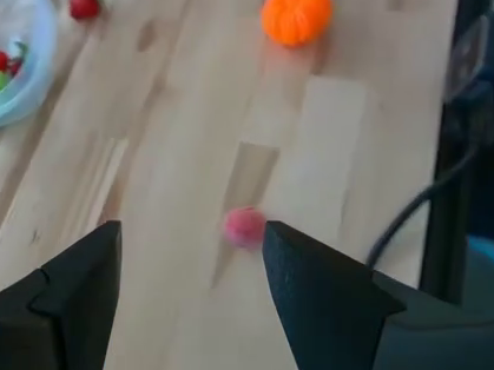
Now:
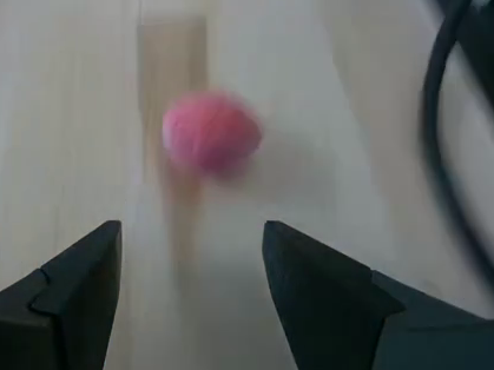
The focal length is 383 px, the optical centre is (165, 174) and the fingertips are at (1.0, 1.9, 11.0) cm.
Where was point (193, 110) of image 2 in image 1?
[240, 217]
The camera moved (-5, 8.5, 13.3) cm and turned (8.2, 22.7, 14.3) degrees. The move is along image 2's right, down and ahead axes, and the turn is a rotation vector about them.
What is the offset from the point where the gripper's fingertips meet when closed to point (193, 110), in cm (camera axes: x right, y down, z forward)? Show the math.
Same point in image 1: (240, 217)
Lens distortion: small
Corrected for the turn = (240, 217) rotated by (-8.2, -22.7, -14.3) degrees = (103, 272)
Shift in y = 272 - 110 = 162 px
Pixels from centre = 272 - 174 = 98 px
Depth = (focal length * move down - pixels from centre * move ahead) / shift = (383 * 8.5 - 98 * 13.3) / 162 = (3255.5 - 1303.4) / 162 = 1952.1 / 162 = 12.0 cm
Right of the camera = (x - centre x) * depth / focal length = (193 - 165) * 12.0 / 383 = 0.9 cm
Down from the camera = (y - centre y) * depth / focal length = (110 - 174) * 12.0 / 383 = -2.0 cm
From the fingertips = (right, down, depth) - fingertips = (0.9, -2.0, 12.0) - (1.0, 1.9, 11.0) = (-0.1, -3.9, 1.0) cm
Between the fingers? no
